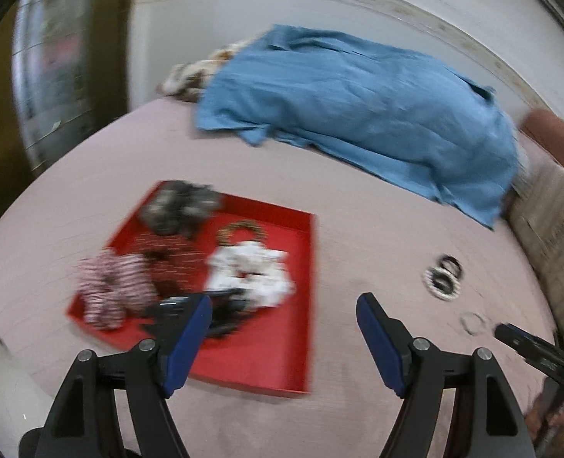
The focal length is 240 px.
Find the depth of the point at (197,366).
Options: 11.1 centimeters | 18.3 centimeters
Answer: 18.3 centimeters
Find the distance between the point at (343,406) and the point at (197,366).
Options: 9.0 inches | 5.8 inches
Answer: 5.8 inches
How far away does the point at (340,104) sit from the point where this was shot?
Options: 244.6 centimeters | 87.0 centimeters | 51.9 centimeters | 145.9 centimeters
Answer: 51.9 centimeters
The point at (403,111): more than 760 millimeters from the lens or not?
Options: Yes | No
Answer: No
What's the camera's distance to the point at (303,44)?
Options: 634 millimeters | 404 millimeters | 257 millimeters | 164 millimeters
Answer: 634 millimeters
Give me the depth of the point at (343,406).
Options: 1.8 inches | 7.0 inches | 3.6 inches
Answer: 7.0 inches
